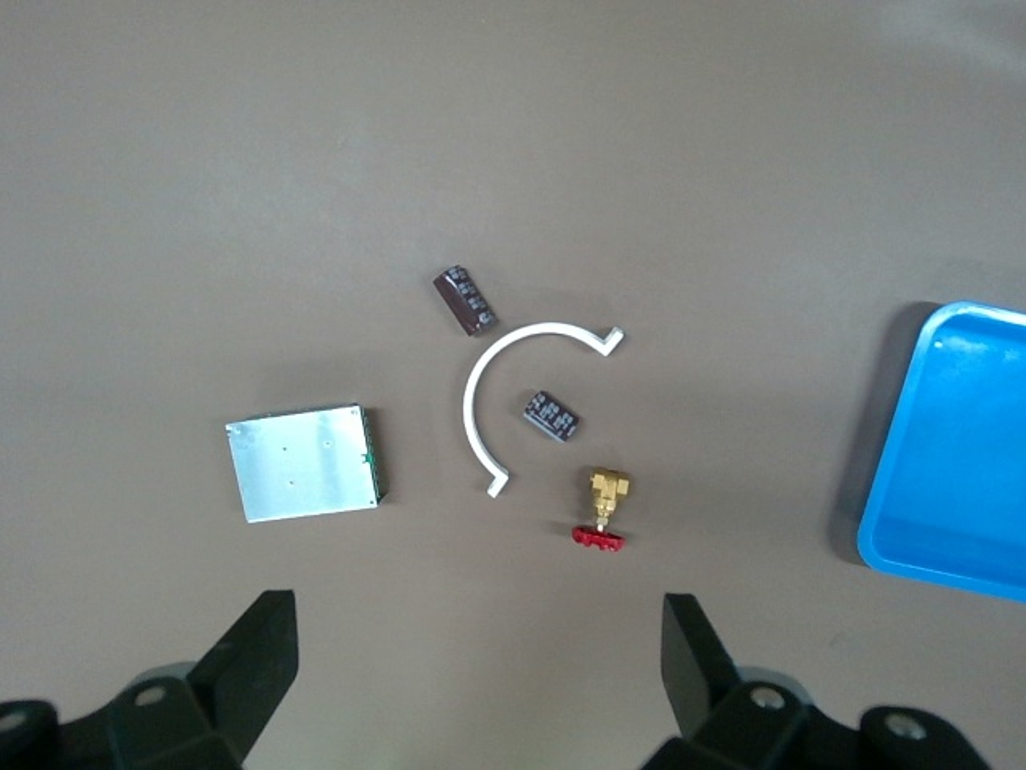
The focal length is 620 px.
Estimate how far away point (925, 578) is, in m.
0.590
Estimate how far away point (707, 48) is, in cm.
55.2
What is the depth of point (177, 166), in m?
0.578
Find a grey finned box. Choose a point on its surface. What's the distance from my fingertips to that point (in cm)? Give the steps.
Where the fingertips would meet: at (479, 626), depth ≈ 16.4 cm
Grey finned box: at (305, 464), depth ≈ 58.2 cm
Forward = object depth − fingertip depth = 58.2 − 16.4 = 41.8 cm
Right of the fingertips ≈ -18.9 cm
Down from the fingertips ≈ 0.6 cm
Distance = √(forward² + right² + down²) = √(41.8² + (-18.9)² + 0.6²) = 45.9 cm
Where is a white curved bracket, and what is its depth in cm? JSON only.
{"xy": [603, 345], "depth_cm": 57.3}
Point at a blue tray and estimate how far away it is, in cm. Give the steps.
Position in the image: (946, 506)
Edges: (941, 308), (941, 583)
Apparent size = 583 − 308 = 275 px
Physical size ≈ 26.1 cm
Distance = focal length × physical size ÷ apparent size = 620 × 26.1 ÷ 275 = 58.8 cm
